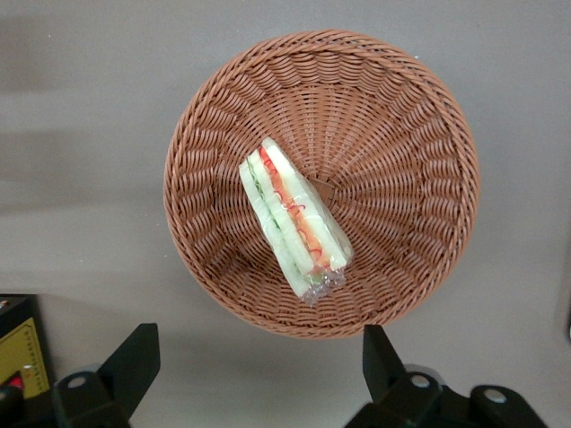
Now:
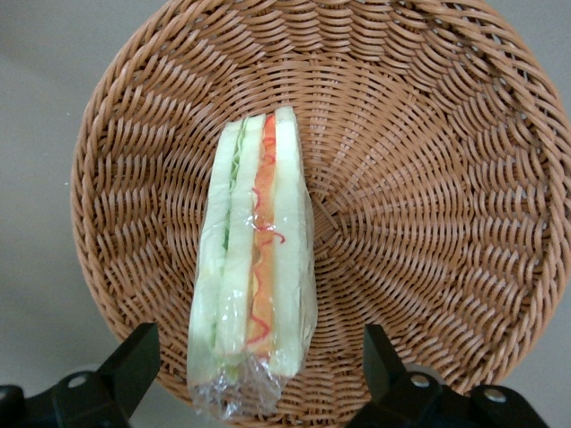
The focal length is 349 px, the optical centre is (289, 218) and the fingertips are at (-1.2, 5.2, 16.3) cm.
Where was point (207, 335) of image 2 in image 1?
[294, 270]
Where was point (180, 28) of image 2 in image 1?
[203, 109]
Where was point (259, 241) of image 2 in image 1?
[293, 215]
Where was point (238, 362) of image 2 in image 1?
[316, 272]
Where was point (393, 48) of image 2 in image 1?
[345, 74]
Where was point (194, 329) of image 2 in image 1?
[286, 272]
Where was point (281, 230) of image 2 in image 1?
[300, 202]
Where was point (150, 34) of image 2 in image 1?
[187, 119]
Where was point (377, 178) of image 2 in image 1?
[355, 152]
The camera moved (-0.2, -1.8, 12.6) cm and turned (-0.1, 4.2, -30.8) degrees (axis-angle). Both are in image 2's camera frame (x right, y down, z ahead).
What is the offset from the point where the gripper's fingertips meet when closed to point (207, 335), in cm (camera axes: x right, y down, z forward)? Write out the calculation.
In image 1: (294, 270)
Lens distortion: small
Without the rotation = (294, 270) rotated by (0.1, -4.2, 30.8) degrees = (242, 258)
Shift in y = 258 - 335 = -77 px
Pixels from centre = 258 - 218 = 40 px
Depth = (focal length * move down - pixels from centre * move ahead) / shift = (349 * (-1.8) - 40 * 12.6) / (-77) = (-628.2 - 504) / (-77) = -1132.2 / (-77) = 14.7 cm
Right of the camera = (x - centre x) * depth / focal length = (207 - 289) * 14.7 / 349 = -3.5 cm
Down from the camera = (y - centre y) * depth / focal length = (335 - 218) * 14.7 / 349 = 4.9 cm
Offset = (right, down, depth) - fingertips = (-3.5, 4.9, 14.7) - (-1.2, 5.2, 16.3) = (-2.3, -0.3, -1.6) cm
Is that point where the fingertips would close? maybe
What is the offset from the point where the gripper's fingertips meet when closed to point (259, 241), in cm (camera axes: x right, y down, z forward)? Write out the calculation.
In image 1: (293, 215)
Lens distortion: small
Without the rotation = (293, 215) rotated by (0.1, -4.2, 30.8) degrees = (270, 210)
Shift in y = 210 - 241 = -31 px
Pixels from centre = 210 - 218 = -8 px
Depth = (focal length * move down - pixels from centre * move ahead) / shift = (349 * (-1.8) - (-8) * 12.6) / (-31) = (-628.2 - (-100.8)) / (-31) = -527.4 / (-31) = 17.0 cm
Right of the camera = (x - centre x) * depth / focal length = (259 - 289) * 17.0 / 349 = -1.5 cm
Down from the camera = (y - centre y) * depth / focal length = (241 - 218) * 17.0 / 349 = 1.1 cm
Offset = (right, down, depth) - fingertips = (-1.5, 1.1, 17.0) - (-1.2, 5.2, 16.3) = (-0.3, -4.1, 0.7) cm
Is that point where the fingertips would close? no
